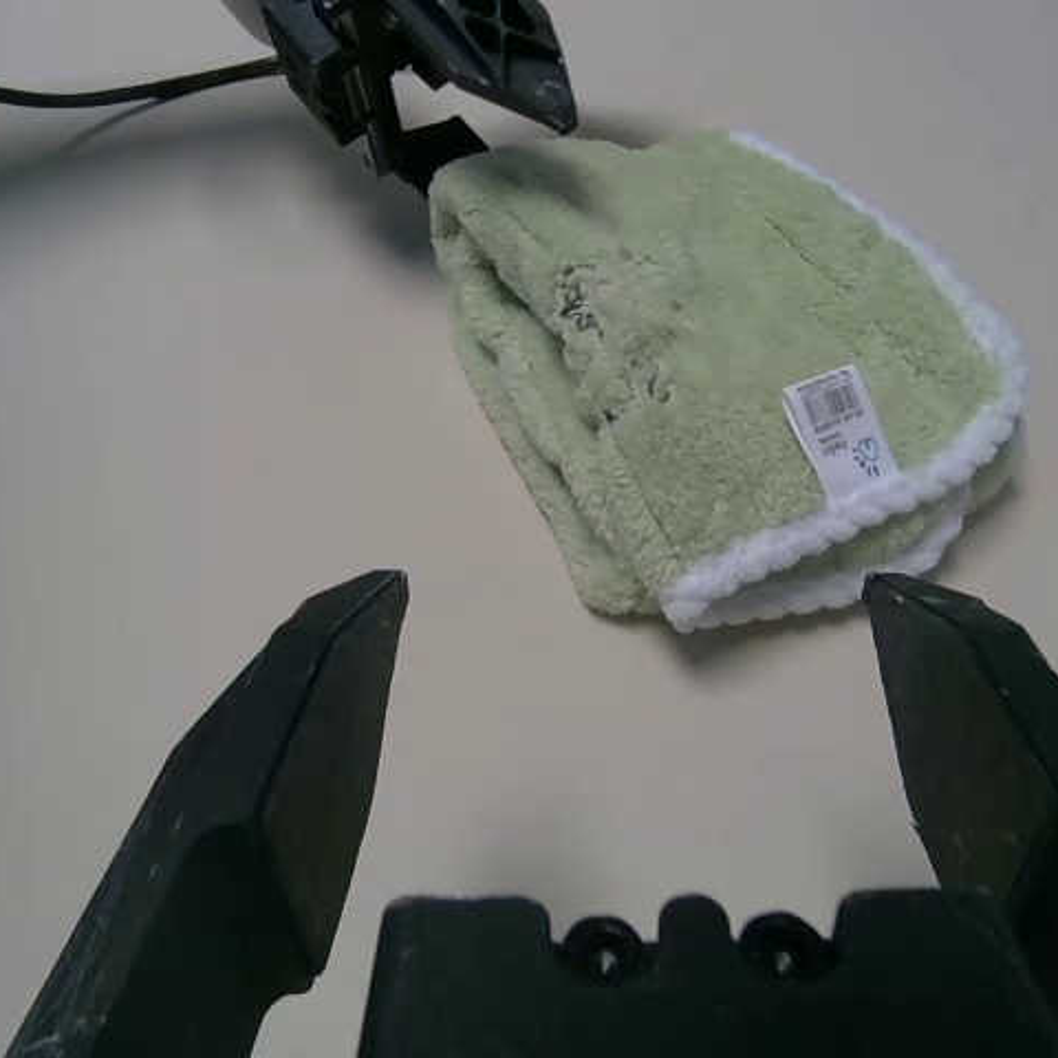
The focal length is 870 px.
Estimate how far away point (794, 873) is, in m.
0.186
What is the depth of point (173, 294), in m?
0.280
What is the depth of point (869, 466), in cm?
21.3
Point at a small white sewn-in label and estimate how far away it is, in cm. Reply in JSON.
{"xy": [829, 408], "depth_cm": 21.6}
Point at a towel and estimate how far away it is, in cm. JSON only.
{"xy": [752, 397], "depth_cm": 21.6}
